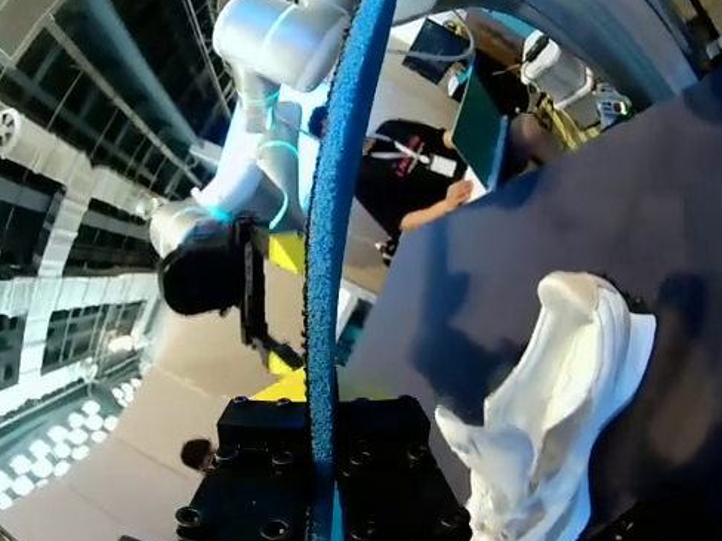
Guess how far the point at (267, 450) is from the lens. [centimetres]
The point at (267, 450) sits about 6.9 centimetres away.
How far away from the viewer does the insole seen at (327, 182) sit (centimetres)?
It's roughly 6.2 centimetres from the lens.
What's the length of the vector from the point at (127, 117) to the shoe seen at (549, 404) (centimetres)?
Best guess: 607.4 centimetres.
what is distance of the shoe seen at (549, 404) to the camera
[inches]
Roughly 9.1 inches.
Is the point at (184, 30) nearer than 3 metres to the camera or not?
no
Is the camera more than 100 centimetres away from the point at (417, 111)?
yes
